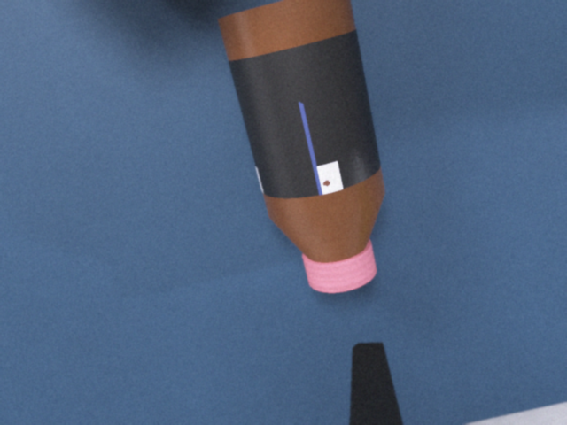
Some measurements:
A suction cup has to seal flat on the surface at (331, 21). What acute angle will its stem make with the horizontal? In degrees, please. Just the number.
58
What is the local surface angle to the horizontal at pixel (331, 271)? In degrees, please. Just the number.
21
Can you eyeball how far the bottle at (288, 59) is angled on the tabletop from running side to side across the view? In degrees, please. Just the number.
77
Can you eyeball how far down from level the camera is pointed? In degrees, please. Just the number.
71
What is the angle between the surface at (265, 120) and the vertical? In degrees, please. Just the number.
46
